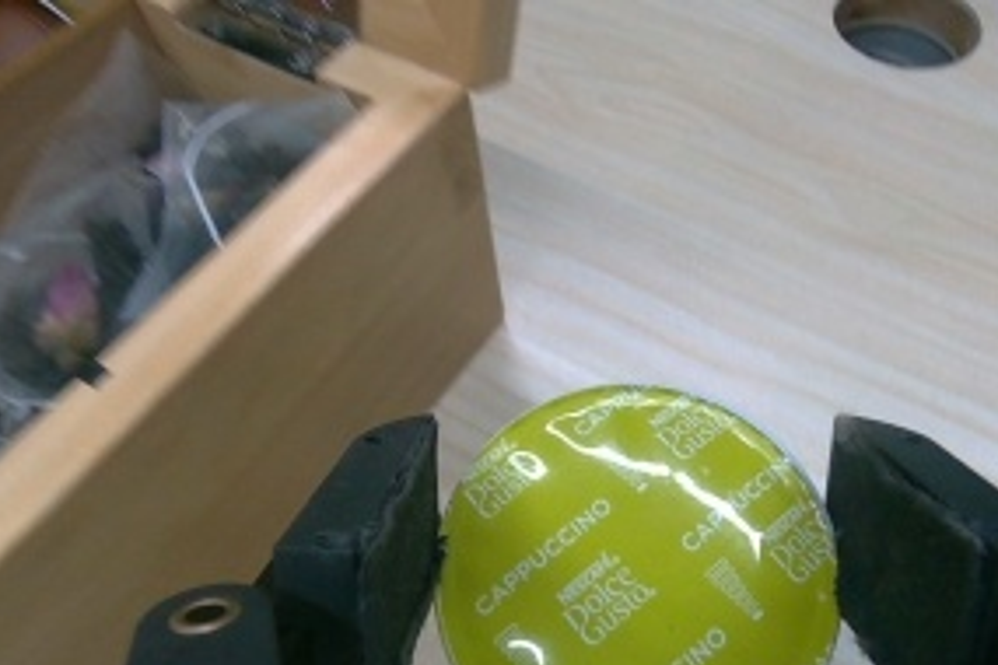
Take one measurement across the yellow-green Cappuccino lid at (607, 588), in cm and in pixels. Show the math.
Physical size: about 4.4 cm
Edges: (439, 588), (831, 588)
Apparent size = 831 - 439 = 392 px
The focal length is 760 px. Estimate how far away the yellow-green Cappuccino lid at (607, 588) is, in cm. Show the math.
Depth = focal length * physical size / apparent size = 760 * 4.4 / 392 = 8.5 cm
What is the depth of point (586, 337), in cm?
20.3
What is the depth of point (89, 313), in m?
0.14
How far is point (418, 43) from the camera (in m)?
0.14
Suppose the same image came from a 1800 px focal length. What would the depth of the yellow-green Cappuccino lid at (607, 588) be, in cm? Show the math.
Depth = focal length * physical size / apparent size = 1800 * 4.4 / 392 = 20.2 cm
